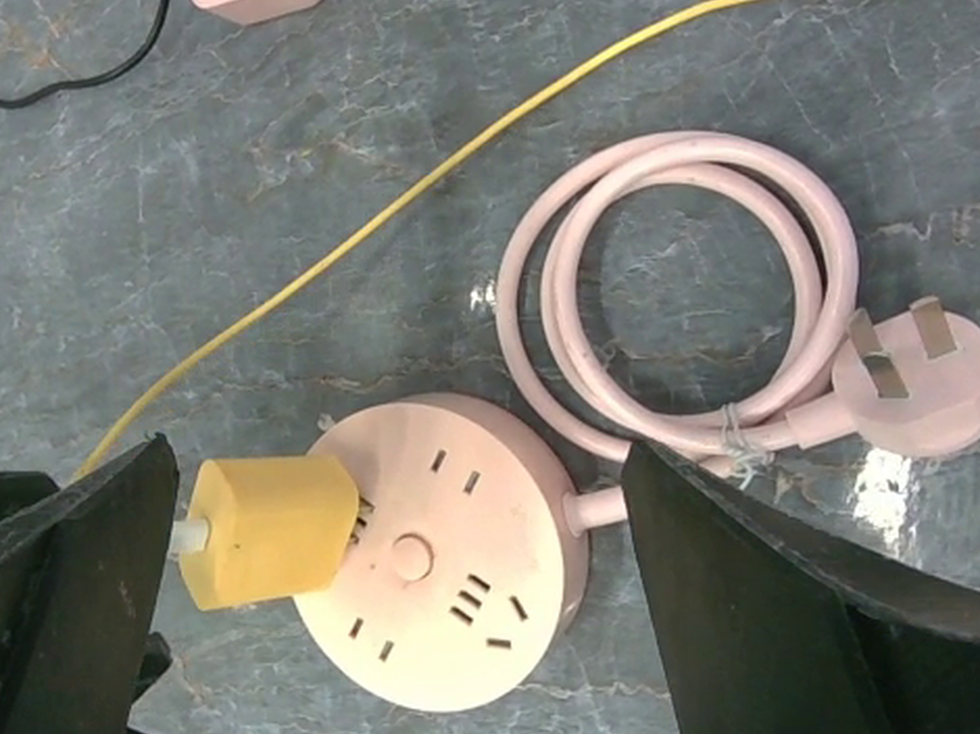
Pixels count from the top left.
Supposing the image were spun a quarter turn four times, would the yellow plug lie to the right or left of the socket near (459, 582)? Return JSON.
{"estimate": "left"}
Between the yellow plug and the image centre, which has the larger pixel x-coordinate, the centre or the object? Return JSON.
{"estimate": "the centre"}
